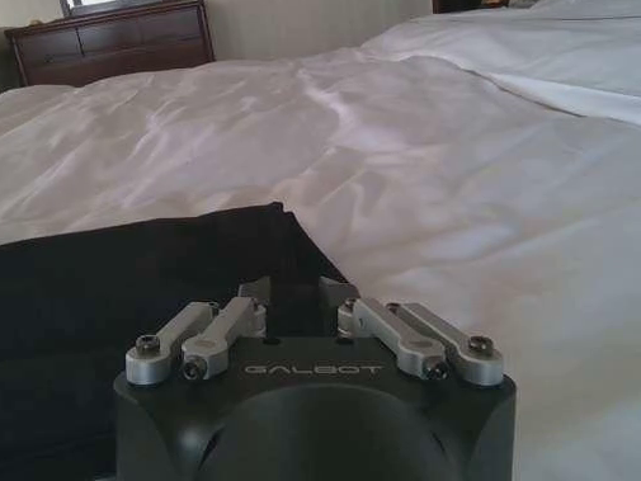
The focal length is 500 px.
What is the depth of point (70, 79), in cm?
294.6
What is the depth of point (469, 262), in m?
0.295
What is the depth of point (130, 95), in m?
1.104
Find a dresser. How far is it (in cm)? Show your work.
Position in the image: (79, 50)
Opposite edges: (17, 62), (207, 28)
Size in pixels = sqrt((207 - 17)^2 + (62 - 28)^2) = 193 px
Real size: about 112.8 cm
Distance = focal length * real size / size in pixels = 500 * 112.8 / 193 = 292.2 cm
